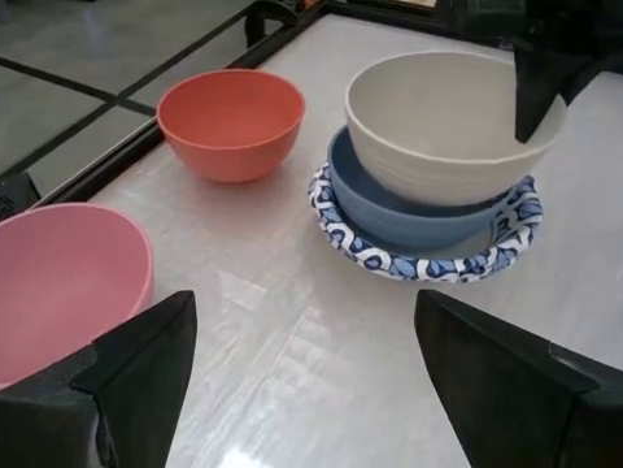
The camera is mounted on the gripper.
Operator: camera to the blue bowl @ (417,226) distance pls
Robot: 30.8 centimetres
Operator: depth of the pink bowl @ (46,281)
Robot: 33.9 centimetres
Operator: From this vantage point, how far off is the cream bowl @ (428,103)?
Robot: 36.7 centimetres
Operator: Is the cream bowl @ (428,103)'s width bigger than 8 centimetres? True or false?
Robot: true
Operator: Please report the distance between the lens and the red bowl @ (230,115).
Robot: 49.2 centimetres
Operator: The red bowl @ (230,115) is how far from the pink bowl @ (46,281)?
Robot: 27.1 centimetres
